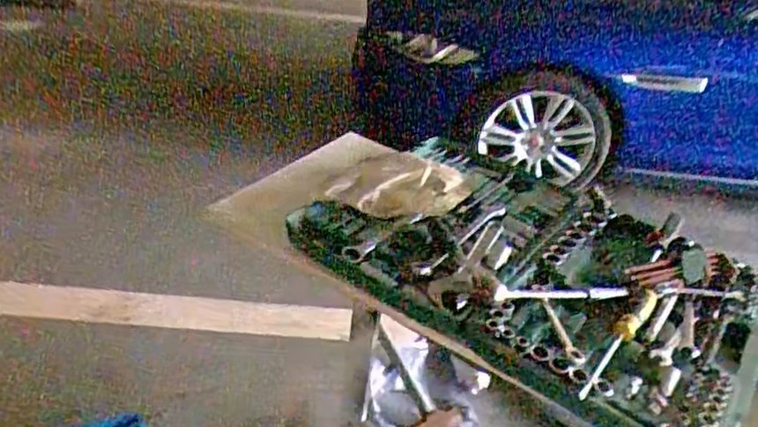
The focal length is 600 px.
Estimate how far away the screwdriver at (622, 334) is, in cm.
78.5
